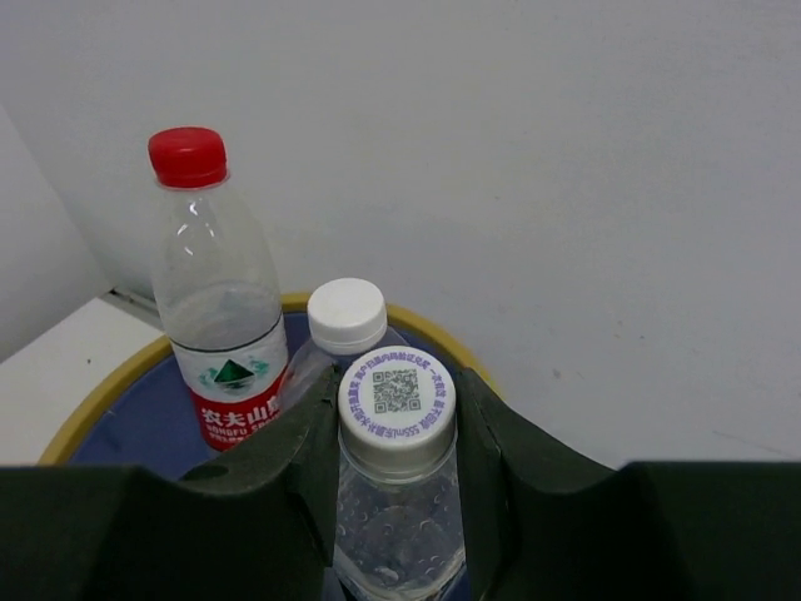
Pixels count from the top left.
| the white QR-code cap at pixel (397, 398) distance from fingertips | 0.027 m |
